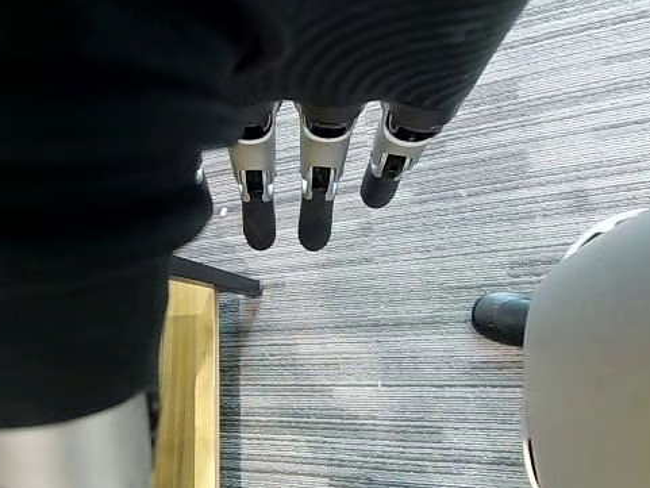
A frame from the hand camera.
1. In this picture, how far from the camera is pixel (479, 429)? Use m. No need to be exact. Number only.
0.51
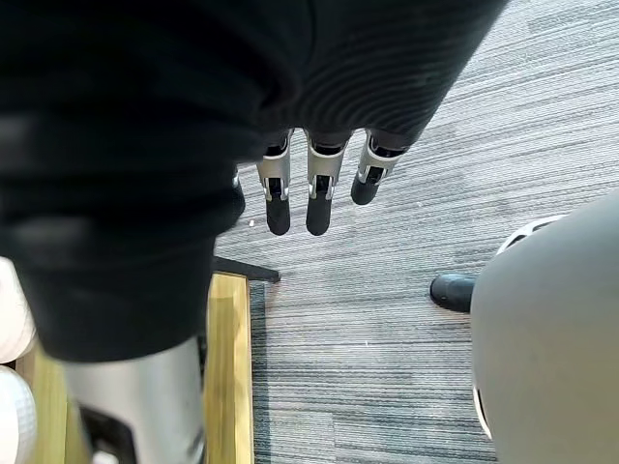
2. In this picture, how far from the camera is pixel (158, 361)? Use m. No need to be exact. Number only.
0.06
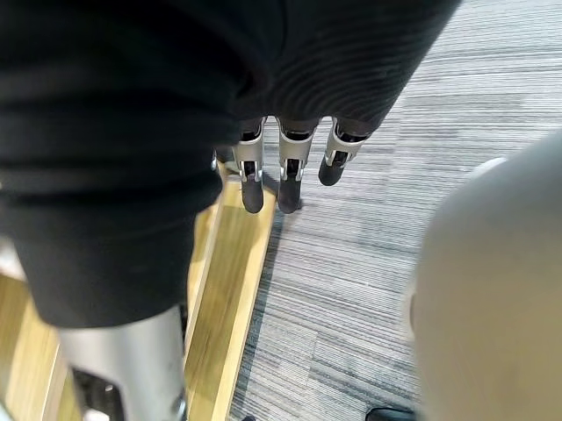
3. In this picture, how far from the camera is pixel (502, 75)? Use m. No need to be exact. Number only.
0.48
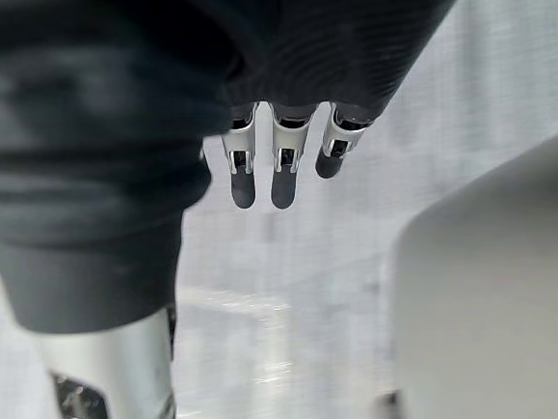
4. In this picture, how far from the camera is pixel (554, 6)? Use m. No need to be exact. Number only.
0.53
